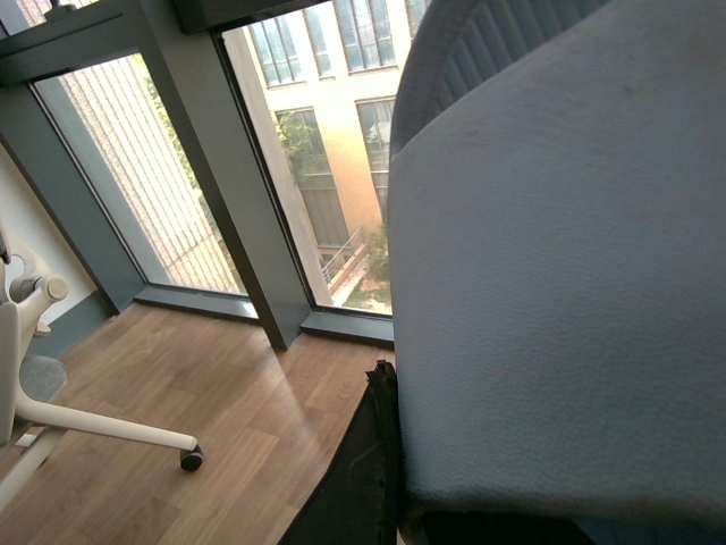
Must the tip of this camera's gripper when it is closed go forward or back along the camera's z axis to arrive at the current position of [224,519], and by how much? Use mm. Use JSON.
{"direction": "forward", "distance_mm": 815}

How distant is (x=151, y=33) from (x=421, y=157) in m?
0.948

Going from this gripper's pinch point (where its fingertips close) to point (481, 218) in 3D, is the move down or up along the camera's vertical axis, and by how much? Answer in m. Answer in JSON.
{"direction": "up", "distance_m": 0.031}

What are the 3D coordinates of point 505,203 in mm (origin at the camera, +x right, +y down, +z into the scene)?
(21, -11, 67)

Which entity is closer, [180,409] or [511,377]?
[511,377]

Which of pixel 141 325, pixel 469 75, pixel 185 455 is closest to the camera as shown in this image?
pixel 469 75

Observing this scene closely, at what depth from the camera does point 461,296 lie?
0.069 m

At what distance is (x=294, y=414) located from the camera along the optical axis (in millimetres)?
1103

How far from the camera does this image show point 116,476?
1.069 metres

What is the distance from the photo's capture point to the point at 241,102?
1.090m

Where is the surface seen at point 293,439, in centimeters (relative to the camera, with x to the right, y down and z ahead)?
(-15.8, 37.2, 104.1)

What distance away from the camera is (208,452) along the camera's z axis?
1.068 metres

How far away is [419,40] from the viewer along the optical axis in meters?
0.092

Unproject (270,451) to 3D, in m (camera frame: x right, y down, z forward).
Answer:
(-0.208, 0.393, 1.029)

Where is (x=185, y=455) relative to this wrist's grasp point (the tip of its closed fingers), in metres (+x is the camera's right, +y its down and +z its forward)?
(-0.408, 0.380, 0.917)

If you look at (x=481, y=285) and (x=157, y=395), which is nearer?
(x=481, y=285)

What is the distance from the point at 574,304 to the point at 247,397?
48.01 inches

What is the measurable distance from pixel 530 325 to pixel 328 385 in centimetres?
113.6

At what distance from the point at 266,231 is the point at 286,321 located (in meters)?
0.279

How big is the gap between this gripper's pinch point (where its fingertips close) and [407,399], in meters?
0.027

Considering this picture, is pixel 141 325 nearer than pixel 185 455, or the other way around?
pixel 185 455

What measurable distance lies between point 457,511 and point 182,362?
1.476 meters

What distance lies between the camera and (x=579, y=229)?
0.062 metres

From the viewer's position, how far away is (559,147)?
6.5 centimetres

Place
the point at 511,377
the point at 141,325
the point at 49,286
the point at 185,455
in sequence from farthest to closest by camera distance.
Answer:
the point at 141,325 → the point at 185,455 → the point at 49,286 → the point at 511,377

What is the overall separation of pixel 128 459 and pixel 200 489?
9.82 inches

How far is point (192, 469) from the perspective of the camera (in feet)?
3.391
